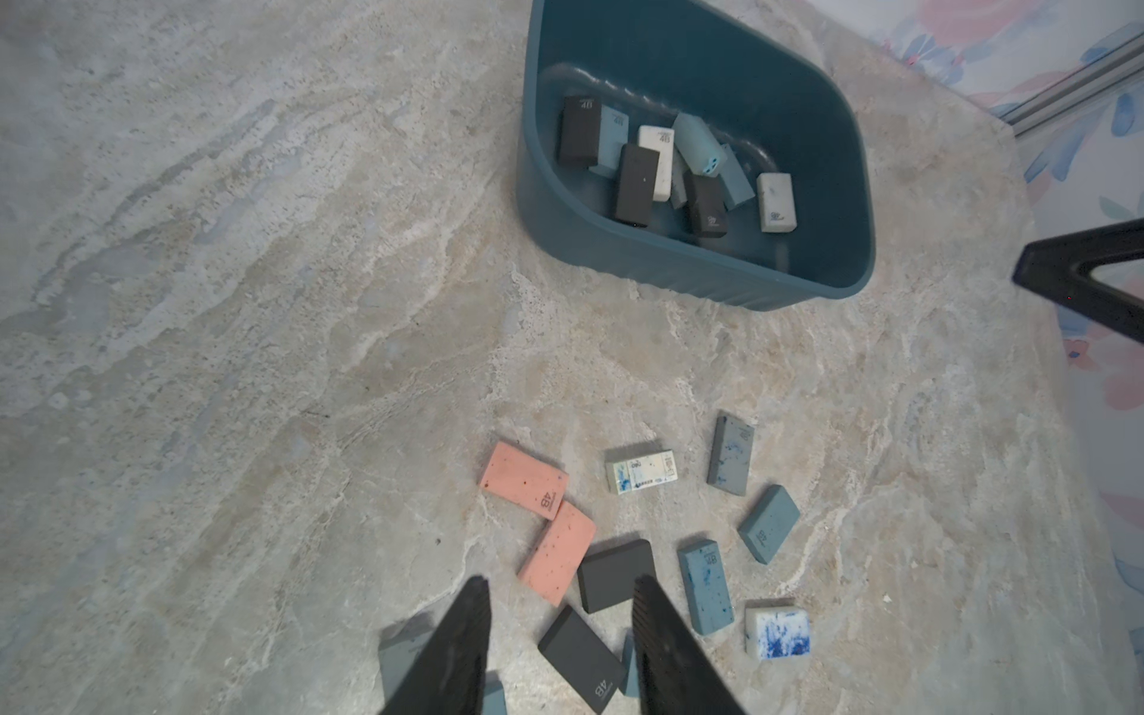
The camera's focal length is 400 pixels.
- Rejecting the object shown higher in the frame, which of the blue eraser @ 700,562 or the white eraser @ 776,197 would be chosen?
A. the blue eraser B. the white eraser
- A. the blue eraser
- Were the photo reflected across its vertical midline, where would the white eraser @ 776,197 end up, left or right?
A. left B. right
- A. left
